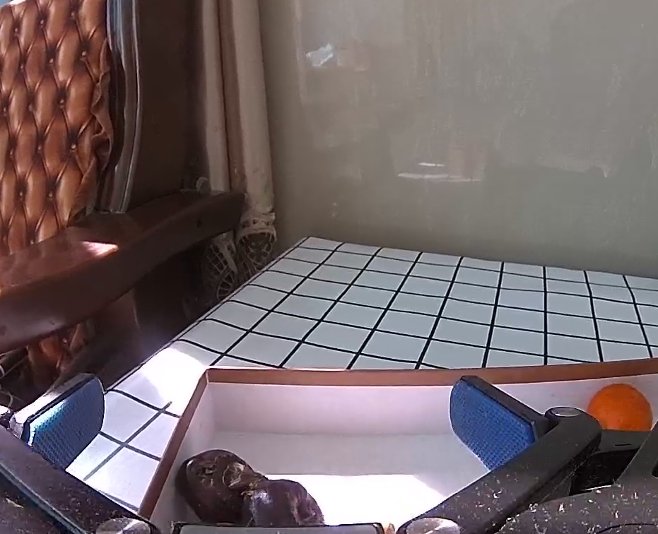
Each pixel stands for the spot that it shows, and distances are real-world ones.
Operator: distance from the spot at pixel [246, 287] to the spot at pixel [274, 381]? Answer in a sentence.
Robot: The vector from the spot at pixel [246, 287] to the spot at pixel [274, 381] has a length of 22.7cm.
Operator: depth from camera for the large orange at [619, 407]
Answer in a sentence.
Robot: In camera coordinates, the large orange at [619, 407] has a depth of 26.1cm.
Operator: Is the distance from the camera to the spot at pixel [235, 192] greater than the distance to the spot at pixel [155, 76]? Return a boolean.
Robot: true
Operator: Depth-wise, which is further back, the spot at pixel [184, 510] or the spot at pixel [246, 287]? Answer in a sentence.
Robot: Of the spot at pixel [184, 510] and the spot at pixel [246, 287], the more remote from the camera is the spot at pixel [246, 287].
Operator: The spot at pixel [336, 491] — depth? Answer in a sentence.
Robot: The spot at pixel [336, 491] is at a depth of 25.7cm.
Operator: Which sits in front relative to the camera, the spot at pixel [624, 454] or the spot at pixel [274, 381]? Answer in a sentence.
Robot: Between the spot at pixel [624, 454] and the spot at pixel [274, 381], the one closer to the camera is the spot at pixel [624, 454].
